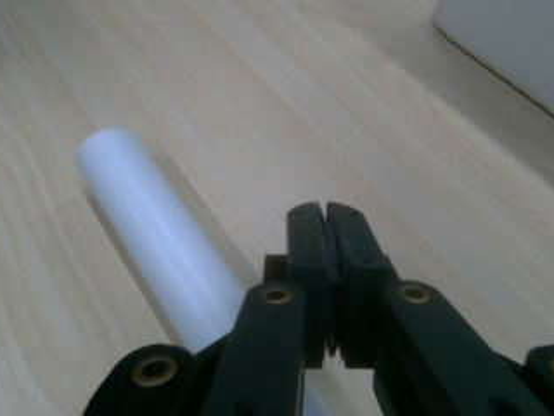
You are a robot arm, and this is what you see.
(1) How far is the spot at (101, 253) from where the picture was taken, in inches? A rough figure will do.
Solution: 6
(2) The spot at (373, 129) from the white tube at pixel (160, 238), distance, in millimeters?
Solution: 107
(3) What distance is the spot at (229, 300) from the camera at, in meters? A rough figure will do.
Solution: 0.10
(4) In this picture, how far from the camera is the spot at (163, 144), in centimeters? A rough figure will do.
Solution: 17
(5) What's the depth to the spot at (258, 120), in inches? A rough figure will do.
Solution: 7
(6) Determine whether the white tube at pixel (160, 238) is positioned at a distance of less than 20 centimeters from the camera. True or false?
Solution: true
